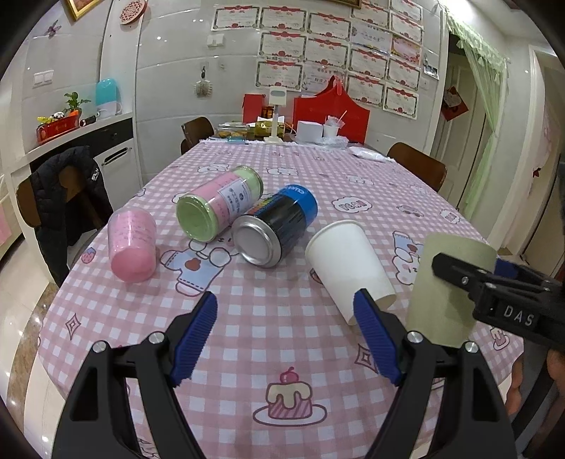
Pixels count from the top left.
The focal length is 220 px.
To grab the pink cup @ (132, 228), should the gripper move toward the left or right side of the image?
left

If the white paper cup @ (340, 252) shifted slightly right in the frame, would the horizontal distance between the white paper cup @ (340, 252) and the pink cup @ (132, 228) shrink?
no

